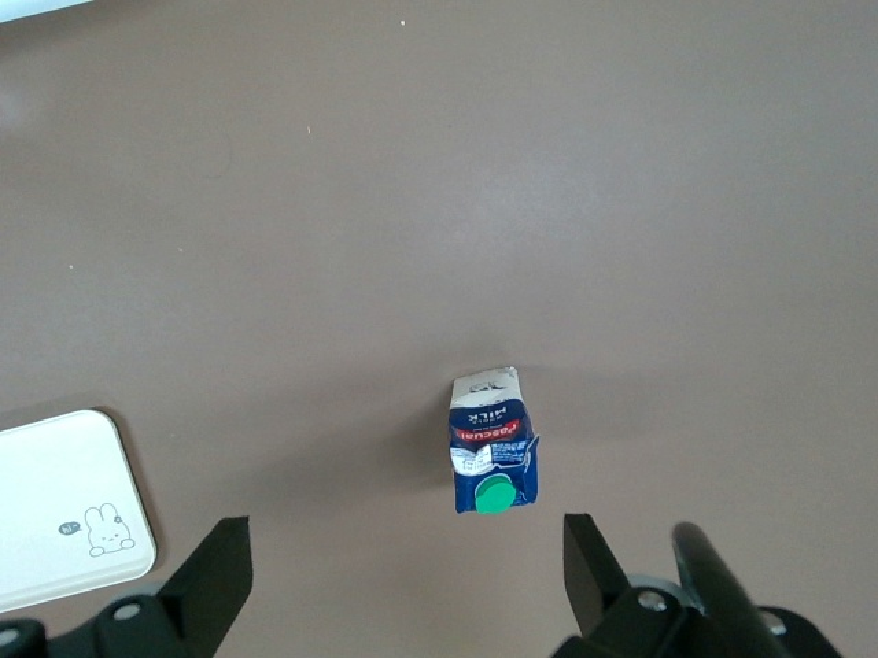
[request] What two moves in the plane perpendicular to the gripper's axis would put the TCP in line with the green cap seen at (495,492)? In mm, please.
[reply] 57 millimeters to the right, then 101 millimeters down
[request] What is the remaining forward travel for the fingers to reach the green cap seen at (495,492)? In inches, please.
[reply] about 10 inches
